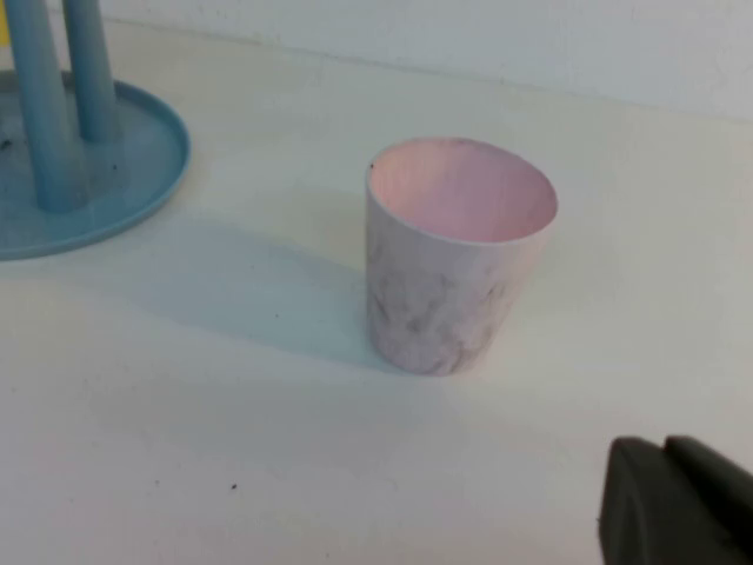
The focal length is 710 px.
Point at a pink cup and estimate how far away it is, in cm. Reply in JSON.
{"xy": [453, 253], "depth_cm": 25.3}
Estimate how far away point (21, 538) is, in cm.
23.6
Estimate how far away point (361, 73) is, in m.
0.545
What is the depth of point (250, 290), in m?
0.341
